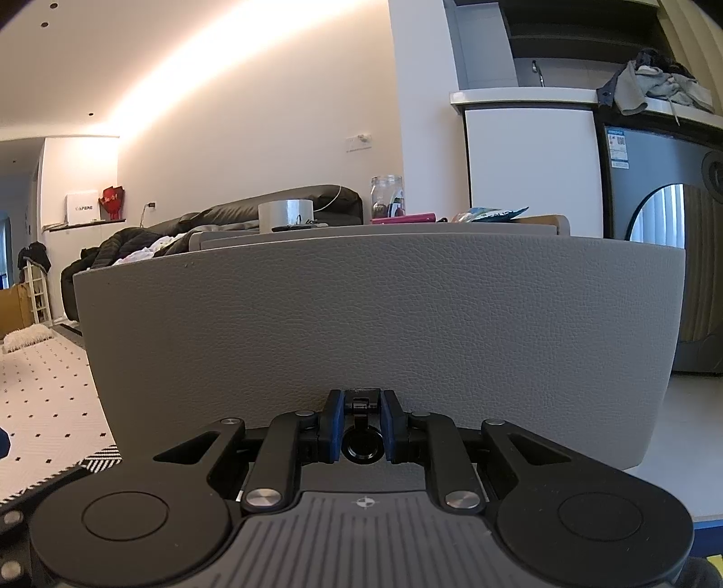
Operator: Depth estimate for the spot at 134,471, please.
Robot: Around 0.05 metres
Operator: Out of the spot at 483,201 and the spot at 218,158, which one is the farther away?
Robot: The spot at 218,158
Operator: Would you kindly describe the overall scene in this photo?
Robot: The photo shows a bright home interior seen from low down, with a black gripper in the foreground facing a large grey textured panel. Beyond the panel are a few small items such as a glass jar, a dark sofa and a pale wall lit by a strip of light. On the right is a counter with clothes lying on top and a front-loading appliance with a round door beneath it.
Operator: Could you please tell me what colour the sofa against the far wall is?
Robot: Black or very dark
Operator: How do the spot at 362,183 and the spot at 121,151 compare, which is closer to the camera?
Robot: The spot at 362,183
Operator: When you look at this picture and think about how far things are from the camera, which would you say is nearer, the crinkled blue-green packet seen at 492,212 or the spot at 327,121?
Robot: The crinkled blue-green packet seen at 492,212
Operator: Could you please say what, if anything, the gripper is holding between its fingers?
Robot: It doesn't appear to be holding anything
